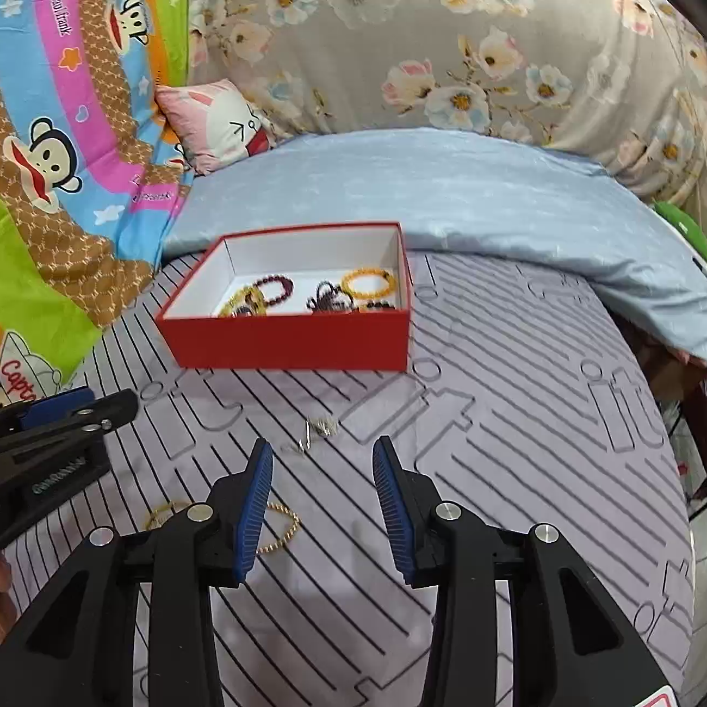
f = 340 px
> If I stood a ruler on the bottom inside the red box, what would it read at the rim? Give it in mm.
62
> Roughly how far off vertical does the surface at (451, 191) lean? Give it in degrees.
89
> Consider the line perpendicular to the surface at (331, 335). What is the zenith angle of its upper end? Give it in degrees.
90
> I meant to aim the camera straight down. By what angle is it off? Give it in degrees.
45
